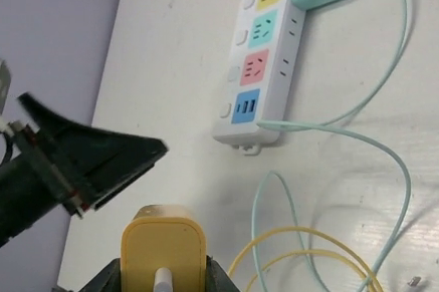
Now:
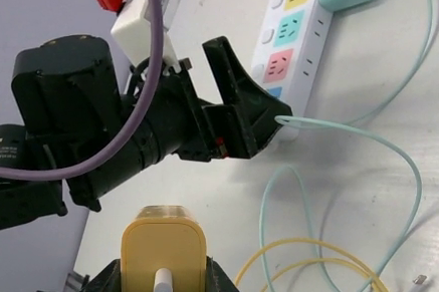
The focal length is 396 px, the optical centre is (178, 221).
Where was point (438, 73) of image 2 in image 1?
[417, 69]
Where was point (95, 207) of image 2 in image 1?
moved
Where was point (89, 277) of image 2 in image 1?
[74, 291]
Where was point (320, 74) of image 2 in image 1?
[297, 74]
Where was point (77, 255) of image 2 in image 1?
[60, 268]
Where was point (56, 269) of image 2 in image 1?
[39, 285]
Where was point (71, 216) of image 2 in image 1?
[51, 229]
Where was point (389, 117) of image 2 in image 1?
[370, 115]
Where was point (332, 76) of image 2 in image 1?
[309, 76]
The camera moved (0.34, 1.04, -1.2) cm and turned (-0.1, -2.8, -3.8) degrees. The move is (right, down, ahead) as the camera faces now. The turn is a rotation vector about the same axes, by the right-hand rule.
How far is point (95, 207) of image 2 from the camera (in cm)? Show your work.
In image 1: it moved, so can't triangulate
Depth by eye ~ 33.8 cm
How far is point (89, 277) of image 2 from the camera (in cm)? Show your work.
In image 1: (74, 291)
Lens distortion: small
With the camera's turn undone = (74, 291) rotated by (0.1, 2.8, 3.8) degrees = (90, 283)
Parallax in y = 283 - 277 = 6 px, too small to triangulate
Depth by eye ~ 76.7 cm
